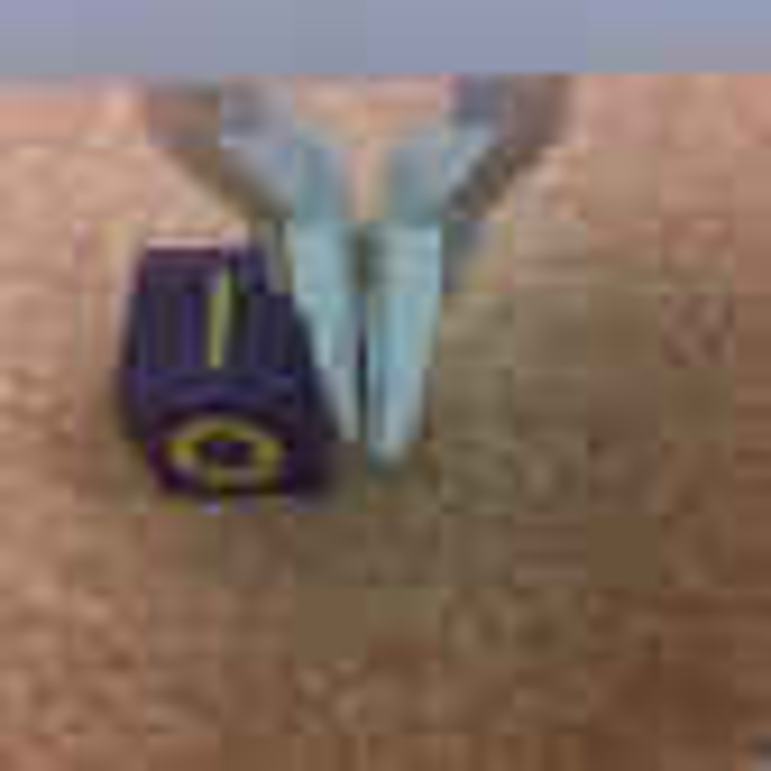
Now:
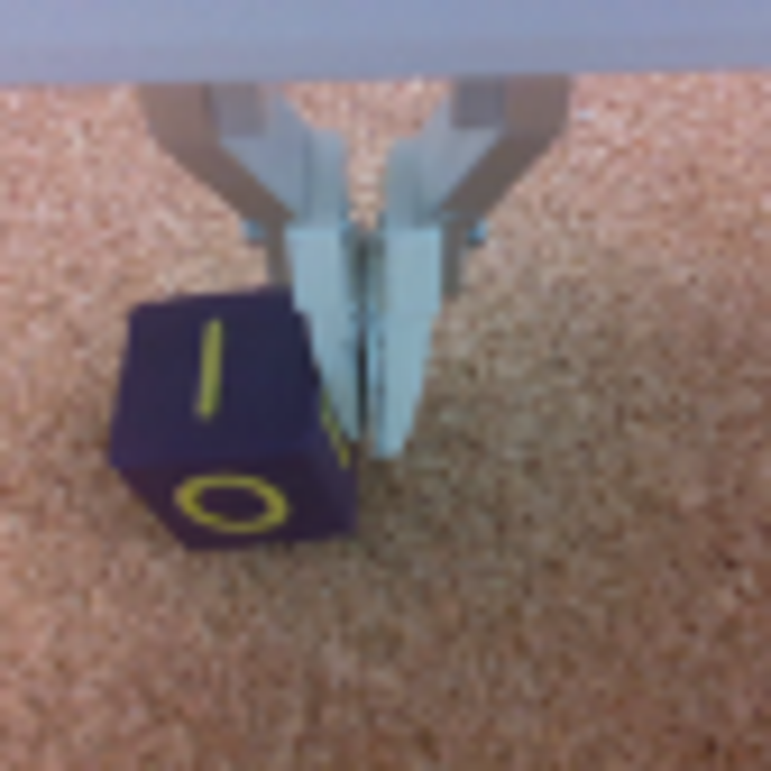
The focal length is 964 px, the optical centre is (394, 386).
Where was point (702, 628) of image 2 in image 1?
[399, 540]
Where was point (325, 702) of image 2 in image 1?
[22, 630]
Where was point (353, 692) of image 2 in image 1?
[51, 620]
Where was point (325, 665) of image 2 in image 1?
[26, 596]
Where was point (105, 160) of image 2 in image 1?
out of view
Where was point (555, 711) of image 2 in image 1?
[249, 624]
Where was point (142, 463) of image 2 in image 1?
moved
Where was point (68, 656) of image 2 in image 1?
out of view
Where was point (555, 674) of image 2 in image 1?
[253, 590]
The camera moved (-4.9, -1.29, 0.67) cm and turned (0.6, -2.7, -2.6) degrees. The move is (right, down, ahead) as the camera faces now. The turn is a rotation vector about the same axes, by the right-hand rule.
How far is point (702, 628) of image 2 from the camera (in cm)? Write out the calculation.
Match in image 1: (399, 540)
Lens distortion: small
With the camera's turn undone = (399, 540) rotated by (-0.6, 2.7, 2.6) degrees = (437, 552)
Shift in x = 437 - 702 = -265 px
Pixels from centre = 437 - 394 = 43 px
Depth = (focal length * move right - pixels from centre * move ahead) / shift = (964 * (-4.9) - 43 * 0.67) / (-265) = (-4723.6 - 28.81) / (-265) = -4752.41 / (-265) = 17.9 cm
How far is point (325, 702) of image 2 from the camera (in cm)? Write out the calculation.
Match in image 1: (22, 630)
Lens distortion: small
With the camera's turn undone = (22, 630) rotated by (-0.6, 2.7, 2.6) degrees = (62, 621)
Shift in x = 62 - 325 = -263 px
Pixels from centre = 62 - 394 = -332 px
Depth = (focal length * move right - pixels from centre * move ahead) / shift = (964 * (-4.9) - (-332) * 0.67) / (-263) = (-4723.6 - (-222.44)) / (-263) = -4501.16 / (-263) = 17.1 cm
